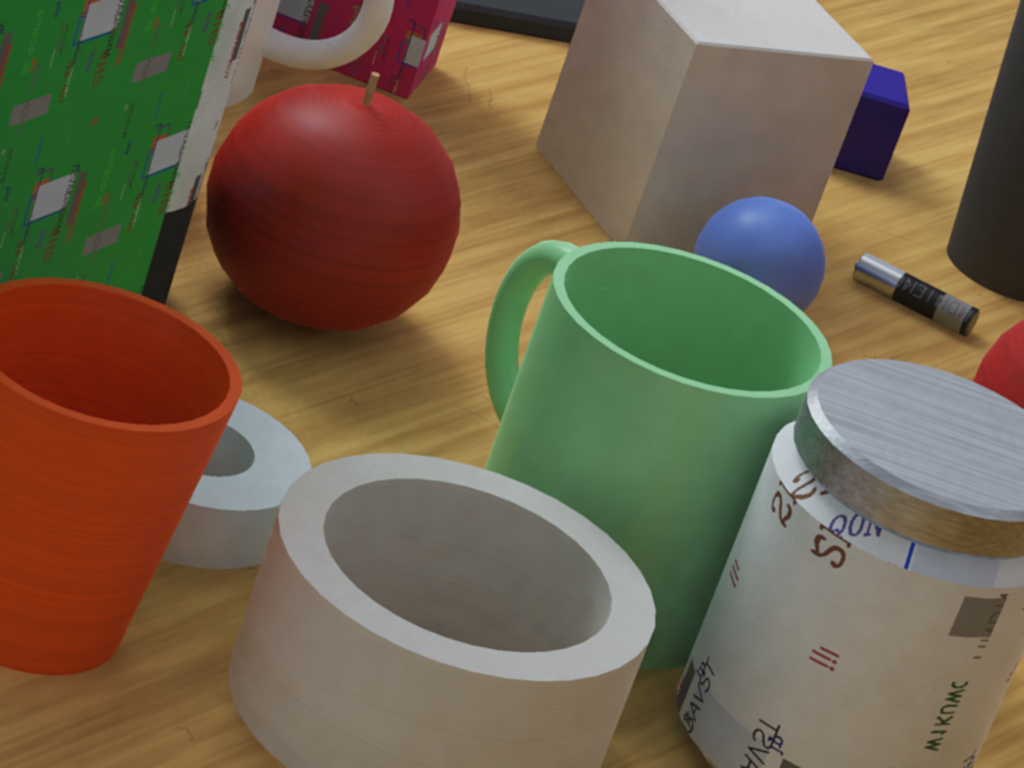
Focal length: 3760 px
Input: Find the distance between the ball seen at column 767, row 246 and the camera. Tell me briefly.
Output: Approximately 47.2 in.
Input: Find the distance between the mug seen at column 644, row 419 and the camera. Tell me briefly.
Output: The camera is 38.8 in from the mug seen at column 644, row 419.
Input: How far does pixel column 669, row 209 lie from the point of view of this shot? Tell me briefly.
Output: Roughly 48.9 in from the viewpoint.
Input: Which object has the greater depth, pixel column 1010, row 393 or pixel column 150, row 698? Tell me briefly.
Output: The farther one is pixel column 1010, row 393.
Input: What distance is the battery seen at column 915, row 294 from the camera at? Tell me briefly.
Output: 50.0 in, roughly.
